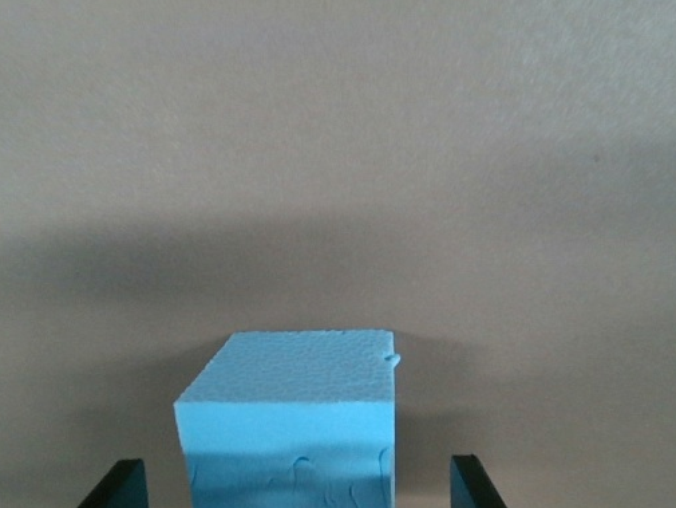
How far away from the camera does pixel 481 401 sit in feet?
0.593

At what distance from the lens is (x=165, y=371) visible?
189mm

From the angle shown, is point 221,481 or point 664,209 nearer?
point 221,481

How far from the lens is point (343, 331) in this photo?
0.177 metres

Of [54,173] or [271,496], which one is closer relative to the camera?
[271,496]

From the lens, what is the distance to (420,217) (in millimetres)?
171

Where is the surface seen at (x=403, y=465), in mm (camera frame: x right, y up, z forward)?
(24, -77, 184)

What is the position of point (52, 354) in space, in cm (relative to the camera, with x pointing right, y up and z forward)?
(-10.7, -3.8, 19.2)

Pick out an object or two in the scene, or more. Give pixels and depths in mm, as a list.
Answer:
- blue block (289, 485): 127 mm

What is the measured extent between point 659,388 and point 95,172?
207 millimetres

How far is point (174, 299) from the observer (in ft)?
0.602

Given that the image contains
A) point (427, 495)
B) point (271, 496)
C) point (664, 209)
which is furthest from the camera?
point (427, 495)

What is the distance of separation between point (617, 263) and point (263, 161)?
12.1 centimetres

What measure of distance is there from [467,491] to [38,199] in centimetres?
16.8

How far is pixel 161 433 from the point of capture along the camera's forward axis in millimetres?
193

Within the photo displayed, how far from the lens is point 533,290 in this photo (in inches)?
6.79

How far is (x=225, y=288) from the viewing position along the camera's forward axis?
181 mm

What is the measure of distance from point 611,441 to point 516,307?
61 millimetres
